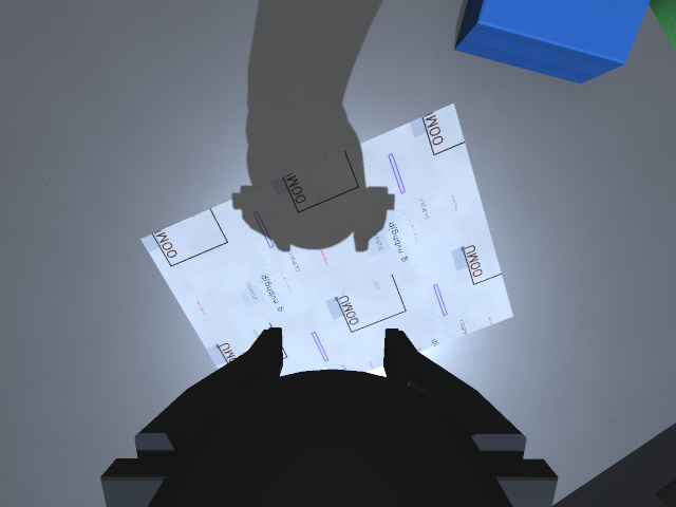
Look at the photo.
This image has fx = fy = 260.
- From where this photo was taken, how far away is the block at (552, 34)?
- 17.5 cm.
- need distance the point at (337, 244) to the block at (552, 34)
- 21.3 cm.
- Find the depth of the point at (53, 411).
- 26.8 cm.
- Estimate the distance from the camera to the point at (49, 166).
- 21.6 cm.
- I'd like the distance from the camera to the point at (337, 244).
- 23.8 cm.
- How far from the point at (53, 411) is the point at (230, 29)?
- 40.6 cm.
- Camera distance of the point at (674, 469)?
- 114.6 cm.
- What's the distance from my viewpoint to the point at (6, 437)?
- 27.3 cm.
